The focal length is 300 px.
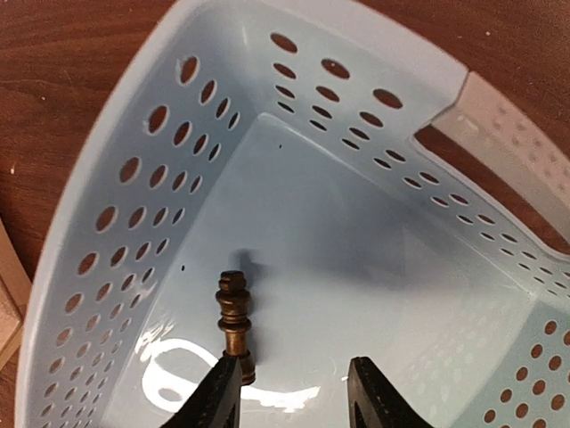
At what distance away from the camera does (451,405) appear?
0.449 ft

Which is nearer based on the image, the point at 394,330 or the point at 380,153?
the point at 380,153

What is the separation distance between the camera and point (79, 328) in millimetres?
81

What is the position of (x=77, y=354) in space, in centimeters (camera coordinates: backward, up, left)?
(-8.6, -5.4, 8.0)

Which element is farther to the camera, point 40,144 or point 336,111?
point 40,144

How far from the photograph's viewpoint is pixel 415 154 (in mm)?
89

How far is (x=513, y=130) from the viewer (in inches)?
2.13

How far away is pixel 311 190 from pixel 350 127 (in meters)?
0.044

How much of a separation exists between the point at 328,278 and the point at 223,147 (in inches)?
2.94

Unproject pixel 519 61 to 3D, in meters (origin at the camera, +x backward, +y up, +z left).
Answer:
(-0.133, 0.092, -0.143)

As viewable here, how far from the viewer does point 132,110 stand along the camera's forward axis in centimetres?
5.9

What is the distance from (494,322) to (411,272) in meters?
0.065

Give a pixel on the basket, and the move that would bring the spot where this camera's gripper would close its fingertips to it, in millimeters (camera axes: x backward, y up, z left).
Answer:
(107, 223), offset (19, 51, 52)

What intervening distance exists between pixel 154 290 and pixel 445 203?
5.43 inches

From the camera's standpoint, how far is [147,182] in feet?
0.270

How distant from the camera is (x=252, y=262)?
138 mm

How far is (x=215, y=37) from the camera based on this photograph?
0.222 feet

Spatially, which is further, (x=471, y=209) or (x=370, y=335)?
(x=370, y=335)
